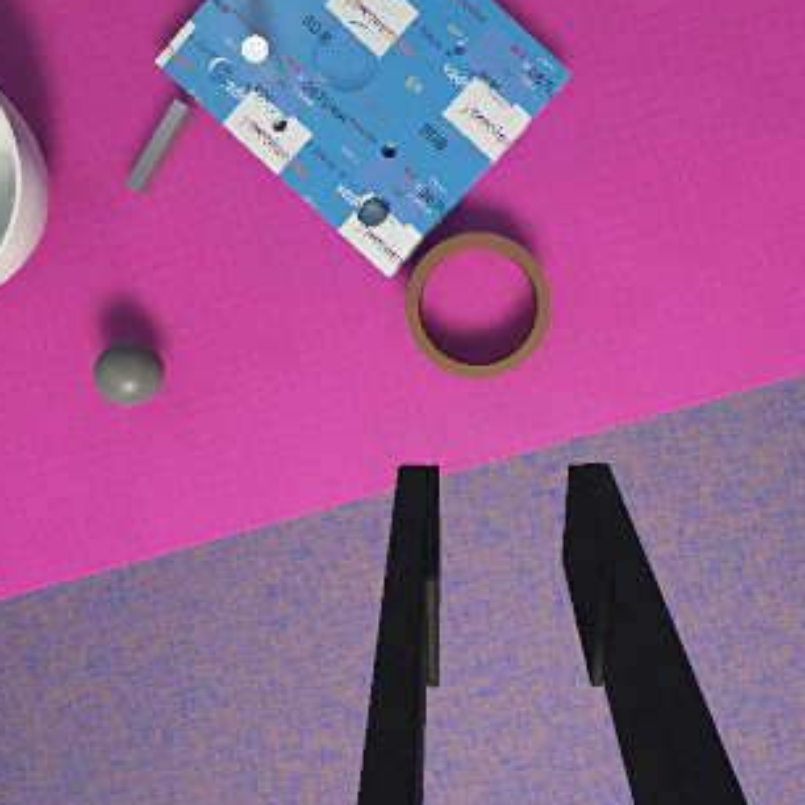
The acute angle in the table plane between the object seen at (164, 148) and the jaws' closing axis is 57°.
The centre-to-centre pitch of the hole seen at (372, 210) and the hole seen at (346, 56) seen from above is 3.9 inches.
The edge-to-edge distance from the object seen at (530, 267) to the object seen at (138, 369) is 6.5 inches.
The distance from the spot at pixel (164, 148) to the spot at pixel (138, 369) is 5.7 inches.
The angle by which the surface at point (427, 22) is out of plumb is 90°.
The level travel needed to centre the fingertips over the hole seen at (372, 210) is 5.0 inches.
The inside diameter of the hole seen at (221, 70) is 0.6 inches.
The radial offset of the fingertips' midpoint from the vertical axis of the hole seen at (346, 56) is 8.6 inches.
